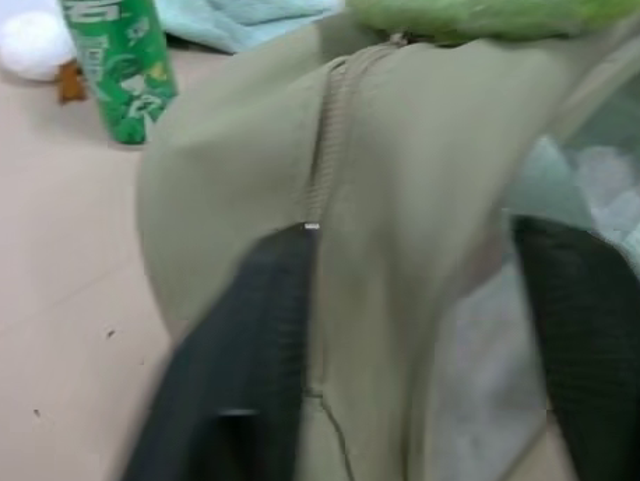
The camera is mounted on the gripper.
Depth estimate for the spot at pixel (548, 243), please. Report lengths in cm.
9.4
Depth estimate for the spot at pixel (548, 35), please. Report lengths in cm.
11.6
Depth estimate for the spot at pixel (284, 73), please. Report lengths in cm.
13.6
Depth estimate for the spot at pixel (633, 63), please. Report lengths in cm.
15.9
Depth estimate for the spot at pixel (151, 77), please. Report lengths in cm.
36.0
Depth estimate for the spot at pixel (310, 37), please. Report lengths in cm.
14.0
